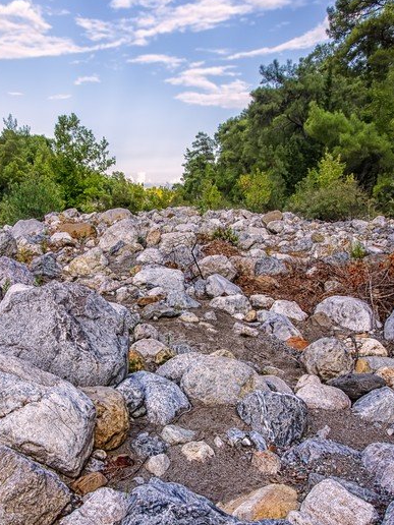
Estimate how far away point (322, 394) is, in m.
3.281
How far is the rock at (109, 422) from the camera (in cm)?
269.5
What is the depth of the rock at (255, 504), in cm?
218.6
